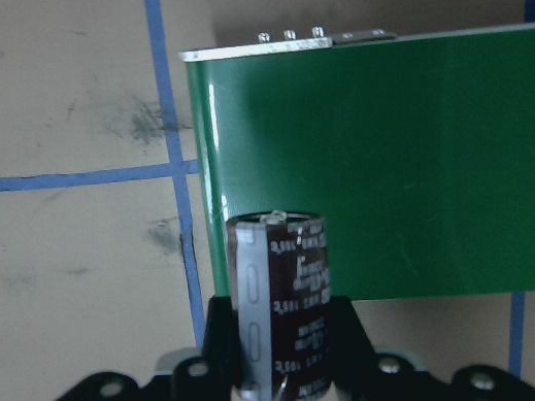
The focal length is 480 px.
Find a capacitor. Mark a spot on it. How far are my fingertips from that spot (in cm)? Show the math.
Where the fingertips would meet: at (277, 326), depth ≈ 16.0 cm
Capacitor: at (277, 246), depth ≈ 13.0 cm
Ahead = object depth − fingertip depth = 13.0 − 16.0 = -3.0 cm
Right of the fingertips ≈ -0.2 cm
Down from the fingertips ≈ -3.3 cm
Total distance = √(ahead² + right² + down²) = √((-3.0)² + (-0.2)² + (-3.3)²) = 4.5 cm
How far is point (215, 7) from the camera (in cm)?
31.8
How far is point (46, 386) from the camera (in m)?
0.407
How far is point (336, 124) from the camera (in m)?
0.263
